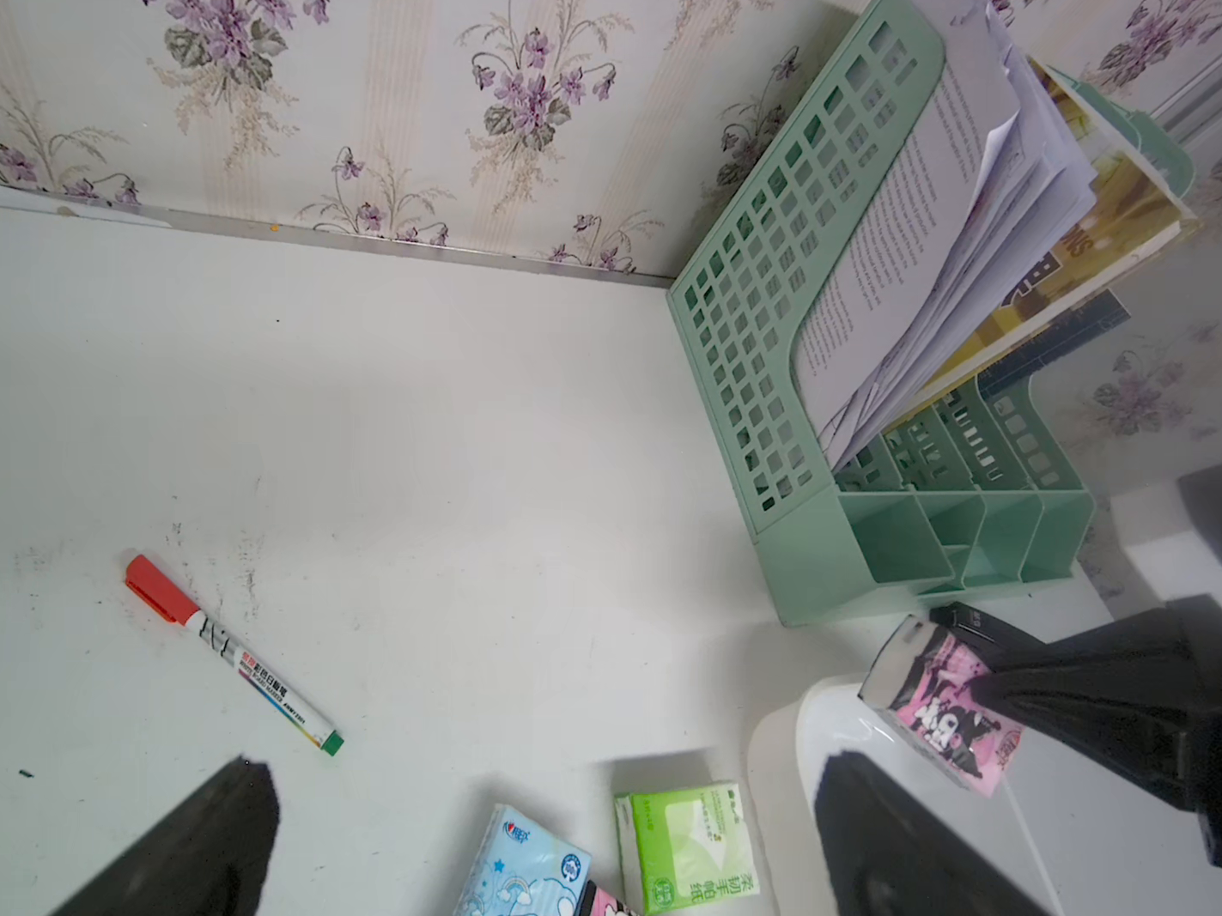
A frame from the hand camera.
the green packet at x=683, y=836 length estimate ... 3.0 in.
